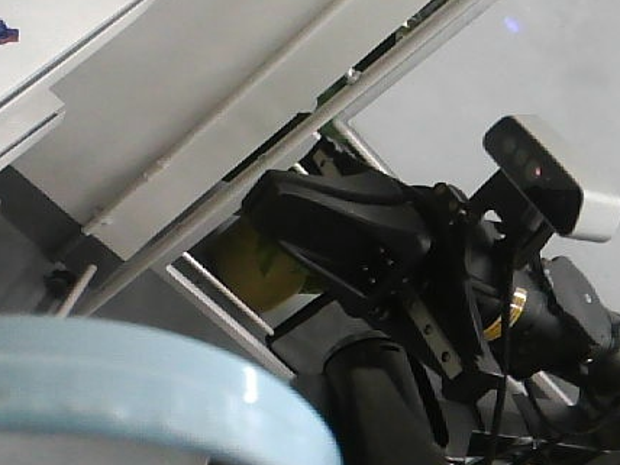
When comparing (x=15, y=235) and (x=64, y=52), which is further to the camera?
(x=15, y=235)

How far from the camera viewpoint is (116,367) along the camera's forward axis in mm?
73

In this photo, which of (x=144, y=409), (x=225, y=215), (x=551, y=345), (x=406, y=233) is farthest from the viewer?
(x=225, y=215)

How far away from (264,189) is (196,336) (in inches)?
64.08

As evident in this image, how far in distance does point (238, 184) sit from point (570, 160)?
2.825ft

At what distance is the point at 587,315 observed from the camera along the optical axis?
431 mm

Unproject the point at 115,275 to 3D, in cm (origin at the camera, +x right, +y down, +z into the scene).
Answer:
(-35.5, 8.0, 132.4)

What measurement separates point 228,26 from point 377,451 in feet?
4.351

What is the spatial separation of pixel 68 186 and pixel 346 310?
1.305 meters

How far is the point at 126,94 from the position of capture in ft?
4.693

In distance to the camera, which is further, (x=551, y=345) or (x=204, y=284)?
(x=204, y=284)

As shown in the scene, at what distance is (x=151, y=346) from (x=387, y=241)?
0.809ft

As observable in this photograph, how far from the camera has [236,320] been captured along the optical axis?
4.349 ft

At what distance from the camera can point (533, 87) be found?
3.447 ft

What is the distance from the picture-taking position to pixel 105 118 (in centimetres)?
146.1

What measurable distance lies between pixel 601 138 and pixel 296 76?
1.899 feet

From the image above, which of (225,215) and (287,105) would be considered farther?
(287,105)

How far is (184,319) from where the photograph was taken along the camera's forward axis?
1878mm

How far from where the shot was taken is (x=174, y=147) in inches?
58.12

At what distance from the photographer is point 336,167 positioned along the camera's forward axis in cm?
38.0

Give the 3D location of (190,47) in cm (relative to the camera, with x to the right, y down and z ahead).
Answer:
(-22.5, -34.9, 136.7)

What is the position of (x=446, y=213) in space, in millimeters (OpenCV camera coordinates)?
(66, -9, 341)

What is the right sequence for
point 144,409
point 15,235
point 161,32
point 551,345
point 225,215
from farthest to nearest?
point 15,235
point 161,32
point 225,215
point 551,345
point 144,409
